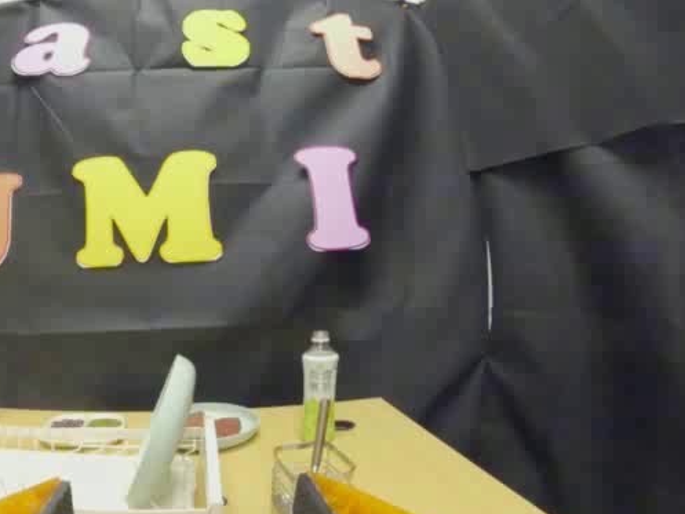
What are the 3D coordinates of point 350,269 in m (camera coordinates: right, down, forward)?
(0.021, 0.034, 1.088)

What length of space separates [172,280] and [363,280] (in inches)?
17.95

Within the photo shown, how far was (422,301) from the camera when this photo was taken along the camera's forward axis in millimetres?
1138

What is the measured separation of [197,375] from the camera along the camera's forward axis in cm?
93.8

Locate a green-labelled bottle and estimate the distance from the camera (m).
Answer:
(319, 383), 0.706 m

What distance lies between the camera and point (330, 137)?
1110 millimetres

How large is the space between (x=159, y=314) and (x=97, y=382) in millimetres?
236

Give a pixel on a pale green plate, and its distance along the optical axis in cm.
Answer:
(160, 432), 39.4 cm

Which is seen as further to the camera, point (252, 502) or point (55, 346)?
point (55, 346)

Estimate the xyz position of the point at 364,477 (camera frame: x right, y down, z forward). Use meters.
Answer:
(0.055, 0.346, 0.558)

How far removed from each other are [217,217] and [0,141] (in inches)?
23.46

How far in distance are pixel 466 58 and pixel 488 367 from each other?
39.13 inches

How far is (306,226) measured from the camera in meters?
1.059

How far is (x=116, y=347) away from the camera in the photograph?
2.888 feet

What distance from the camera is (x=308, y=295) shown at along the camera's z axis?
1.044 meters

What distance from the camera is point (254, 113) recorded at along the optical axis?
3.475 feet

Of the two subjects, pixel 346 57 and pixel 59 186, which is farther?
pixel 346 57

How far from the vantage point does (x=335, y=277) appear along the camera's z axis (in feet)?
3.519

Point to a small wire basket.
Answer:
(288,492)
